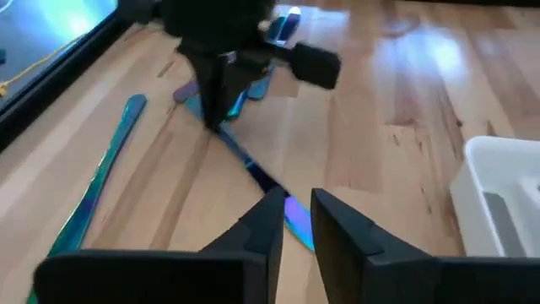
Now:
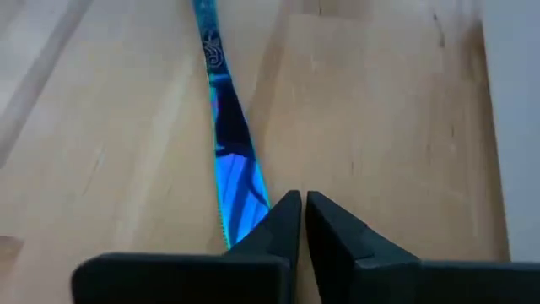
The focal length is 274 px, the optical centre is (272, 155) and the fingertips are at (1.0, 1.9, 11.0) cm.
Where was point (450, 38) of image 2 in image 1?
[434, 206]
